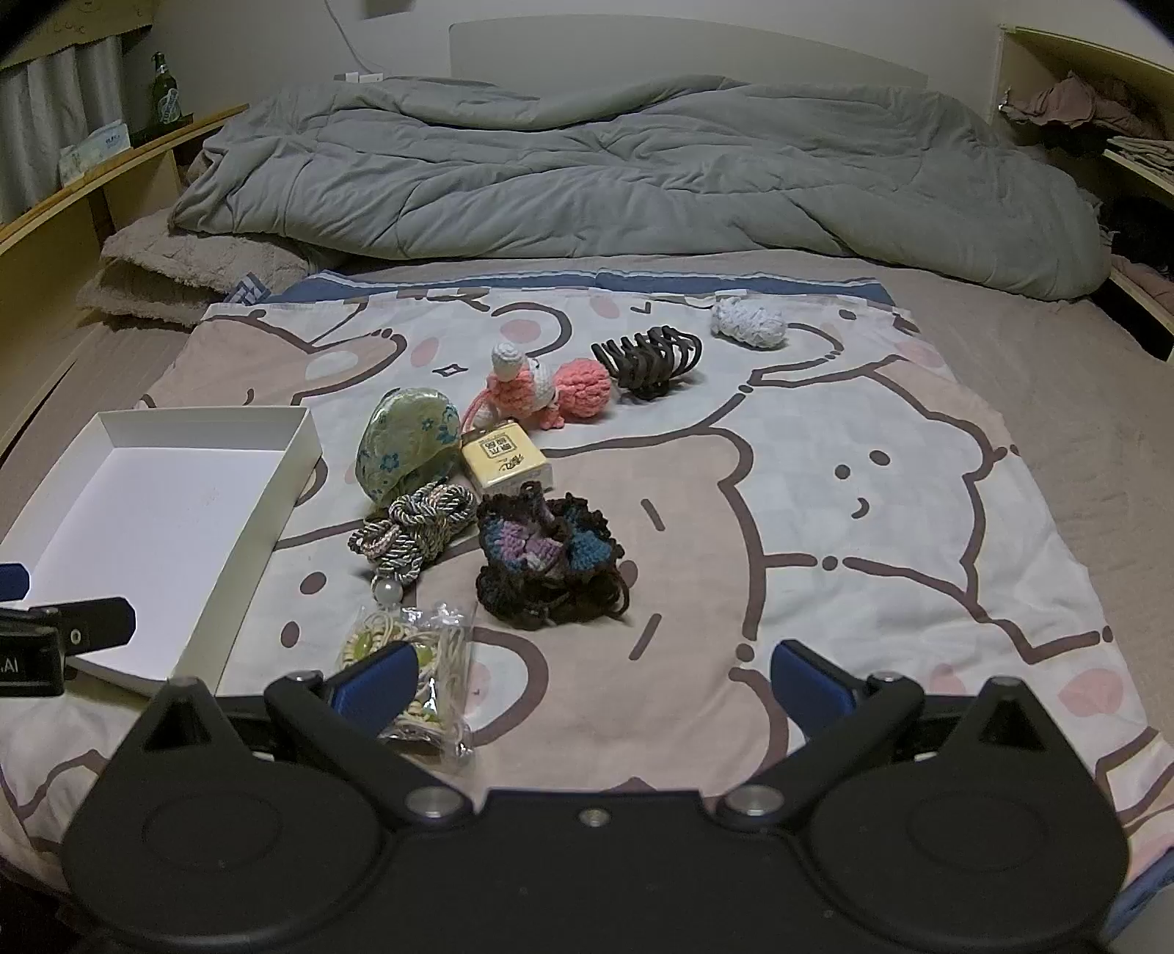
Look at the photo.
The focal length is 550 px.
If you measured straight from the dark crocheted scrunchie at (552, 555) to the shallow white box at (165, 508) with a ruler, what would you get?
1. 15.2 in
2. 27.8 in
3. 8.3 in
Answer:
1
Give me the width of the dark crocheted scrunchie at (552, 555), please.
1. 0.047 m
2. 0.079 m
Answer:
2
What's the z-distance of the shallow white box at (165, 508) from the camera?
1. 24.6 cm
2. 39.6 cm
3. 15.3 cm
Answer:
2
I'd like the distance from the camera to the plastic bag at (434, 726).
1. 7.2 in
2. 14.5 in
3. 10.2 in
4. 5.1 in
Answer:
3
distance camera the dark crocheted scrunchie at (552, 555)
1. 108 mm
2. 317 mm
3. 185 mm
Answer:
2
